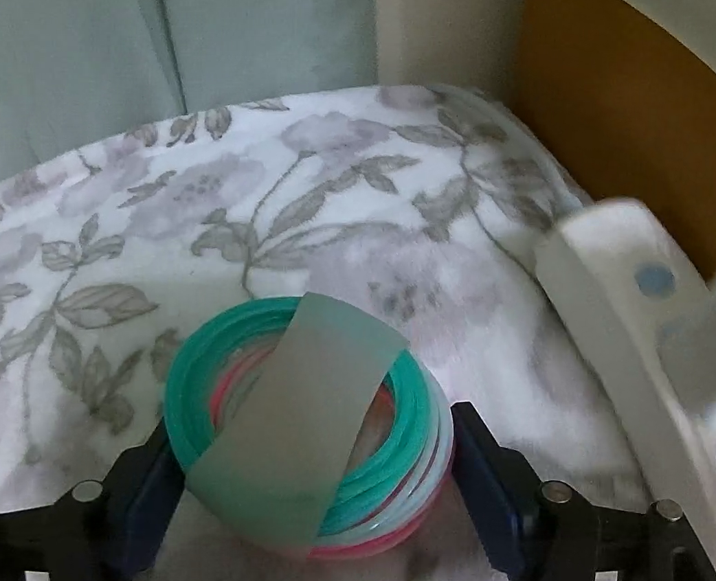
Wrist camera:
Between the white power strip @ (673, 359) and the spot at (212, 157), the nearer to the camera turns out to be the white power strip @ (673, 359).
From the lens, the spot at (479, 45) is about twenty-four centimetres away.
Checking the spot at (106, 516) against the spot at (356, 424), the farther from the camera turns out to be the spot at (356, 424).
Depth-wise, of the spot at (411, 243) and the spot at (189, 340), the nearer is the spot at (189, 340).
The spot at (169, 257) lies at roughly eighteen centimetres from the camera.
